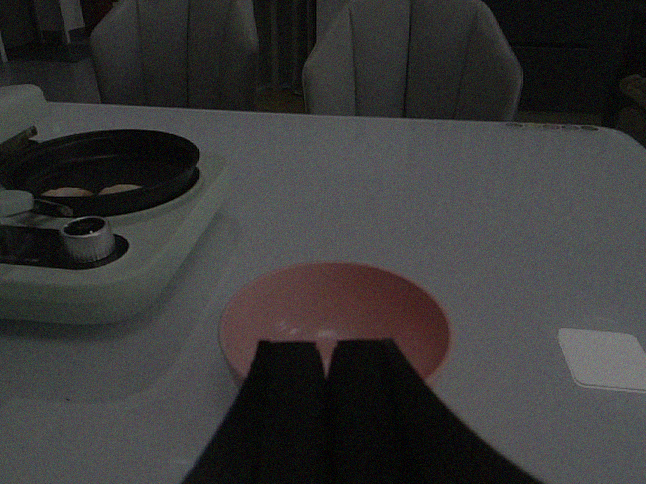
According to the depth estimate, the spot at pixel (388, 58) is 50.1 in from the camera.
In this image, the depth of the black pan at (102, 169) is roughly 20.8 in.
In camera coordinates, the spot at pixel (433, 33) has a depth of 49.1 in.
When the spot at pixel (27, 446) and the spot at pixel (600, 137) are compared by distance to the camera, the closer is the spot at pixel (27, 446).
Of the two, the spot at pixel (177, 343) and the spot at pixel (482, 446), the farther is the spot at pixel (177, 343).
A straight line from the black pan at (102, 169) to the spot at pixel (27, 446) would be 11.3 in long.
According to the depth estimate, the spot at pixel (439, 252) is 20.3 in from the camera.
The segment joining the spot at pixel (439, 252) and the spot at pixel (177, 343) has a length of 10.1 in.
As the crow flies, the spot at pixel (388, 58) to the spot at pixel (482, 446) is 50.6 in.
